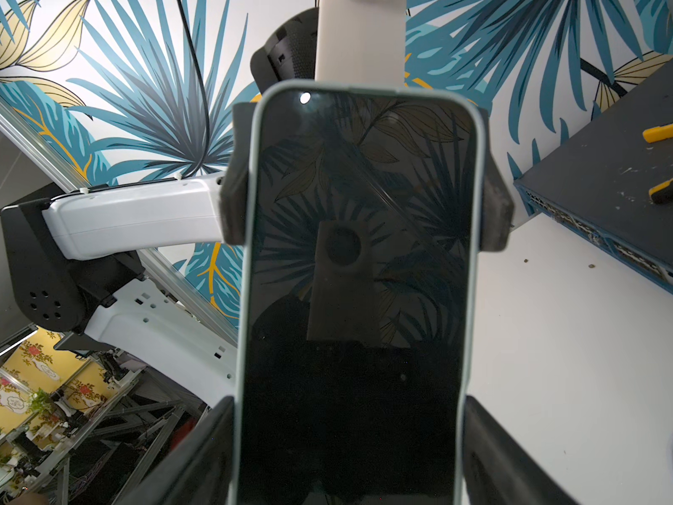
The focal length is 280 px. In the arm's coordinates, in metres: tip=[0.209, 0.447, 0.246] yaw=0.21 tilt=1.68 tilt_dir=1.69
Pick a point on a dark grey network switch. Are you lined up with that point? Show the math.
Dark grey network switch: at (648, 197)
Spot straight below the gripper: (348, 411)
Offset right in the picture ≈ 0.273 m
Offset up in the picture ≈ 0.231 m
Picture right, in the arm's axes = (cos(yaw), sin(yaw)) = (cos(0.21), sin(0.21)) = (0.978, 0.208)
Picture up, in the arm's axes = (-sin(yaw), cos(yaw)) = (-0.208, 0.978)
Move = offset right × picture right + offset up × picture up = 0.273 × (0.978, 0.208) + 0.231 × (-0.208, 0.978) = (0.219, 0.283) m
Goal = tip + move = (0.209, 0.447) + (0.219, 0.283) = (0.428, 0.730) m
Length of the move = √(0.219² + 0.283²) = 0.358 m
Lined up (within 0.02 m)? 0.358 ≥ 0.02, so no
